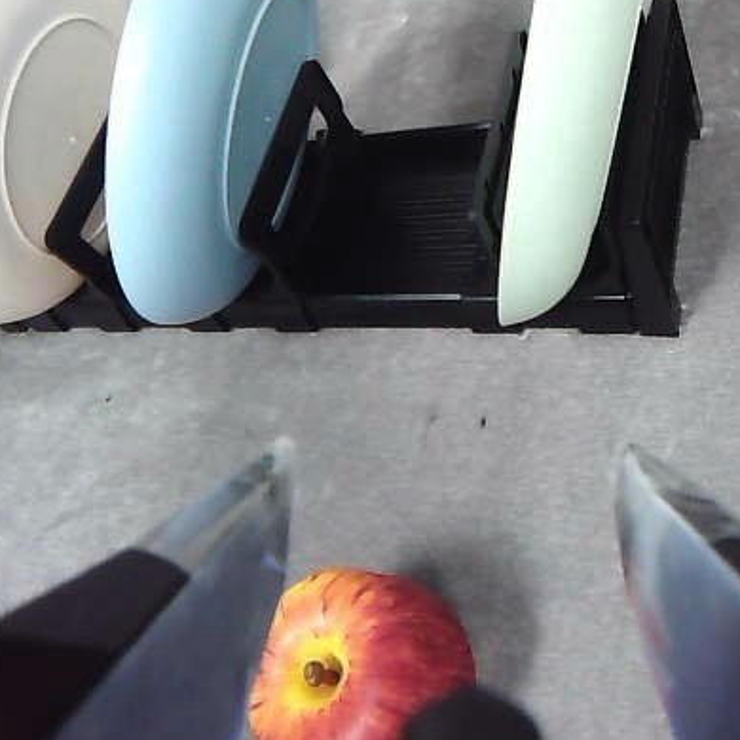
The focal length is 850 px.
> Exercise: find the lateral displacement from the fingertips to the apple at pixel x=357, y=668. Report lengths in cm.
Left 3.0 cm
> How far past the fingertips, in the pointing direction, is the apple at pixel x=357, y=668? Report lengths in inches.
Approx. 3.5 in
